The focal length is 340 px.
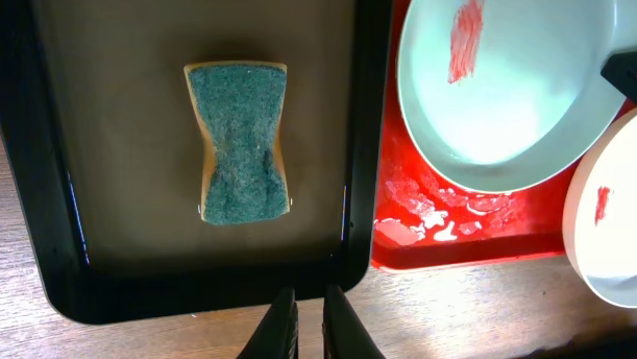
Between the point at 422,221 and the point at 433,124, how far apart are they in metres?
0.076

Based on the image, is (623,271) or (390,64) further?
(623,271)

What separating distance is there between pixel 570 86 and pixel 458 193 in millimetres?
116

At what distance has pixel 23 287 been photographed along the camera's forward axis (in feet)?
0.702

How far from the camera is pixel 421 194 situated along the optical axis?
0.258 meters

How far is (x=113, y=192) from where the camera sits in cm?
20.7

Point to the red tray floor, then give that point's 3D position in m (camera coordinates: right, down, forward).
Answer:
[438,209], at (0.094, 0.023, 0.266)

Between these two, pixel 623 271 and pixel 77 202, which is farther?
pixel 623 271

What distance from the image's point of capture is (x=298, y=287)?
0.748ft

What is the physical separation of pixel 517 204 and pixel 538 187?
22 mm

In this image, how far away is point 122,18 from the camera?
18.1 cm

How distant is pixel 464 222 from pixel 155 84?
24.6 cm

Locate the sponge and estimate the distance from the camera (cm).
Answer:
[238, 141], 18.7 cm

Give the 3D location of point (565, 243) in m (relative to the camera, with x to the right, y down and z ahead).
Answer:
(0.209, 0.054, 0.286)

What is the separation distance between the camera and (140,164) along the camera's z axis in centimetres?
20.5

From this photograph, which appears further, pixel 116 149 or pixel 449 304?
pixel 449 304

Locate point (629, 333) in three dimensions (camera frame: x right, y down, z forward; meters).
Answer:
(0.351, 0.174, 0.382)

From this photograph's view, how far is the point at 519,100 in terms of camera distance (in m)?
0.252

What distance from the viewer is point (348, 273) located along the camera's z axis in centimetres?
23.6
